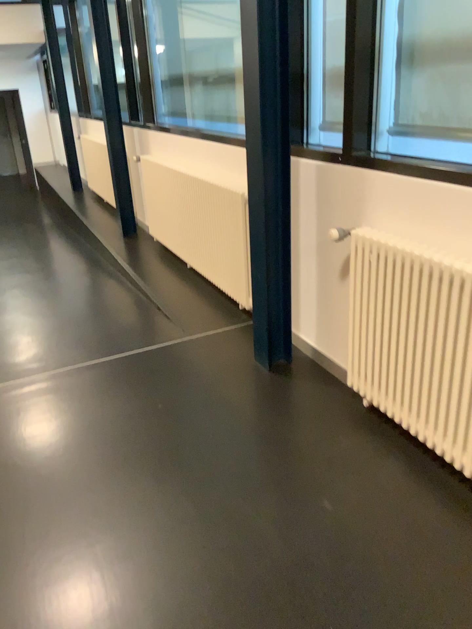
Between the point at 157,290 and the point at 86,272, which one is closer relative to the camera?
the point at 157,290

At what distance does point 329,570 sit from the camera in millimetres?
1655

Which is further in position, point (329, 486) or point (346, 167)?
point (346, 167)

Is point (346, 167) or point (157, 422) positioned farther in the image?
point (157, 422)

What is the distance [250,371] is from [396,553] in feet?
4.37

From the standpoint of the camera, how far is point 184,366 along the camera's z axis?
2967mm

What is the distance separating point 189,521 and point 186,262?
273 centimetres

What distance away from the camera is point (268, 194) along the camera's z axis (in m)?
2.52

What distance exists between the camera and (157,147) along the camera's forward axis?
4.62 m

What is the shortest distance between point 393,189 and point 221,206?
1.54m

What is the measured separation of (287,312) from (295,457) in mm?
879

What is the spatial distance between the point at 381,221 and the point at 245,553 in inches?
53.3

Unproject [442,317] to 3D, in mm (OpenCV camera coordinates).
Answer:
(708, 32, 1789)

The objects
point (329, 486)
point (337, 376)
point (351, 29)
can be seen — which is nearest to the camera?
point (329, 486)

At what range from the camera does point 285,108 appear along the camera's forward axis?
2.37 meters

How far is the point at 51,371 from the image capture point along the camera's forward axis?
3.02 meters

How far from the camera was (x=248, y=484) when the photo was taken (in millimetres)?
2041

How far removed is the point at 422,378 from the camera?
1945 mm

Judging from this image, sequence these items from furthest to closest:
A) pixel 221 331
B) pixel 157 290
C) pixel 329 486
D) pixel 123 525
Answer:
1. pixel 157 290
2. pixel 221 331
3. pixel 329 486
4. pixel 123 525

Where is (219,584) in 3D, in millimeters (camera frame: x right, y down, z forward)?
(-50, 862, 1630)

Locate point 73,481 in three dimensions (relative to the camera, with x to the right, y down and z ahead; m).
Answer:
(-0.65, 0.70, 2.11)

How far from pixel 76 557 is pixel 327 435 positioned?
112 cm

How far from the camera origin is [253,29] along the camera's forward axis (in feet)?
7.29
